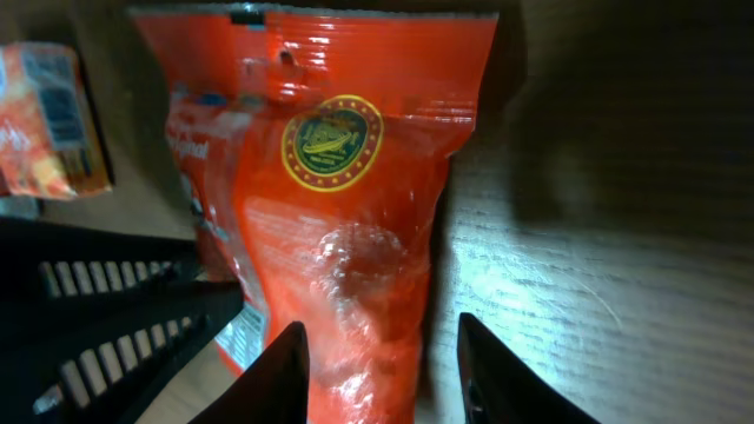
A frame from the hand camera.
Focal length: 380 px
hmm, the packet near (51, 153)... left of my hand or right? left
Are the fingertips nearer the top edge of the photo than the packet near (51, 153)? no
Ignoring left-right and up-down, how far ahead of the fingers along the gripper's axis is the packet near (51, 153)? roughly 10.5 cm
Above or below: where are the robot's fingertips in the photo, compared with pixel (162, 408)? above
